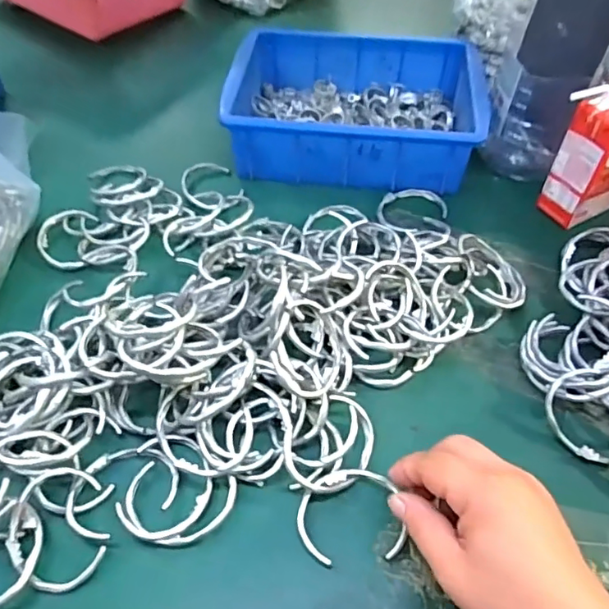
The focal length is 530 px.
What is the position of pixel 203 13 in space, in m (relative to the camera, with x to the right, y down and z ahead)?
(-0.141, -0.409, 0.744)

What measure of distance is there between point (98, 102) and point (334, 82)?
276 millimetres

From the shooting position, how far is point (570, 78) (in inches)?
18.87

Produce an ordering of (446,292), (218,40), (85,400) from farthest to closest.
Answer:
(218,40), (446,292), (85,400)

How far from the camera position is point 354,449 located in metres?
0.359

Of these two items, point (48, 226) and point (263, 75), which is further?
point (263, 75)

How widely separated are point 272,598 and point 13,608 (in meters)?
0.146

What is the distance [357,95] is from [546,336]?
1.151ft

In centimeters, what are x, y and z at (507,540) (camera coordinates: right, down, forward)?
(9.4, 10.9, 24.5)

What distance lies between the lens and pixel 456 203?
1.678ft

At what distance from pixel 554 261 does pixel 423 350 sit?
0.168m

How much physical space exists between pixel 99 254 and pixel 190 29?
1.404 feet

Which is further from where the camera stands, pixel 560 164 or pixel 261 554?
pixel 560 164

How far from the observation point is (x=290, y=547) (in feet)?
1.053

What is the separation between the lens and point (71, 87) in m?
0.628

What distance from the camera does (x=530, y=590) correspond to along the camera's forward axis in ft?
0.770

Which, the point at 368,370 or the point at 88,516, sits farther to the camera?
the point at 368,370

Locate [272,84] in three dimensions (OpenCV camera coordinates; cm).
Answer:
(-3.6, -25.4, 61.0)

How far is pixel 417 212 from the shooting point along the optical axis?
50.9 cm

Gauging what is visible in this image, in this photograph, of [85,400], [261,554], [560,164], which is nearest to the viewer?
[261,554]

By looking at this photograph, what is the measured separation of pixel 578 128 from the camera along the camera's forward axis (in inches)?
16.97

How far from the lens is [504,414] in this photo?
378 millimetres
